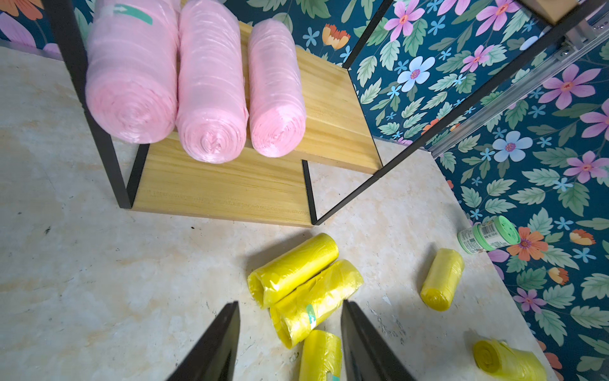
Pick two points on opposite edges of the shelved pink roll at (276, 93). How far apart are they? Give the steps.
True size ≈ 13.4 cm
Edges: (275, 20), (278, 156)
Size in pixels = √((278 - 275)² + (156 - 20)²) = 136 px
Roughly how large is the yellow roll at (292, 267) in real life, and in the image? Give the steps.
True size ≈ 14.5 cm
Edges: (252, 295), (333, 240)
Size in pixels = √((333 - 252)² + (295 - 240)²) = 98 px
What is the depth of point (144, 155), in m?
0.32
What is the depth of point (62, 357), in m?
0.20
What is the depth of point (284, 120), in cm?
16.2
